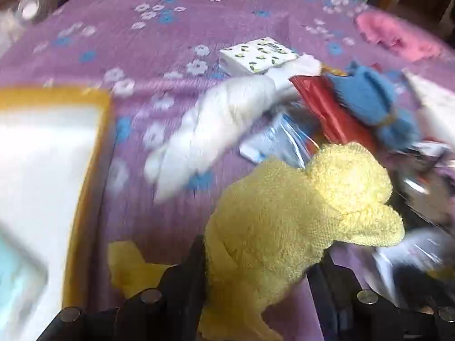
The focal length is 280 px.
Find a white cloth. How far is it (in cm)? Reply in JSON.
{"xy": [211, 128], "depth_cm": 19.3}
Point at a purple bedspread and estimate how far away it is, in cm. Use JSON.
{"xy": [179, 37], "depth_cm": 31.5}
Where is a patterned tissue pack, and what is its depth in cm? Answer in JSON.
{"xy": [257, 54], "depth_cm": 27.8}
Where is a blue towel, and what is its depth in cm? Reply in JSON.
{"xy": [371, 100], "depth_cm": 17.9}
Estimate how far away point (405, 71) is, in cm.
39.1
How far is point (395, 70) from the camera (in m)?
0.39
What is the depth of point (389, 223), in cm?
10.8
